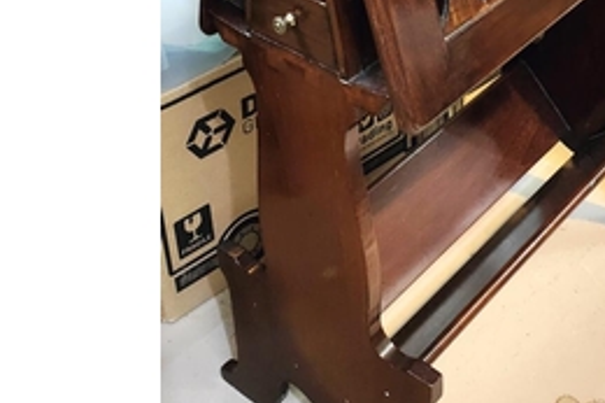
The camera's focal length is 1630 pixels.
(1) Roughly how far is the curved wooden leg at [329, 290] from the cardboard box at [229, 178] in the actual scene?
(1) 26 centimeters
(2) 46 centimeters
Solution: 1
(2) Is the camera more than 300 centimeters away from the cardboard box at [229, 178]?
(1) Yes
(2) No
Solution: 2
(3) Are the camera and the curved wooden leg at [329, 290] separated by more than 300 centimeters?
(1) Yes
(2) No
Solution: 2
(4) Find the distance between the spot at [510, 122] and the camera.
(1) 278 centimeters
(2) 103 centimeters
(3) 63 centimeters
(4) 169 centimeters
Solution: 4
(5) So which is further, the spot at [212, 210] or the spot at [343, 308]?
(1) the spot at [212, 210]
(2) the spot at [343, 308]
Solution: 1
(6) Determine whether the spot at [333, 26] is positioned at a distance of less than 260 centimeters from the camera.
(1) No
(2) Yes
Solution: 2
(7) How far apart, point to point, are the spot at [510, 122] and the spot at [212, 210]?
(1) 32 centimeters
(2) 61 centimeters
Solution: 1
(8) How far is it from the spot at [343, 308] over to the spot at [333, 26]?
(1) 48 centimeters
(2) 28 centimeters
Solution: 2
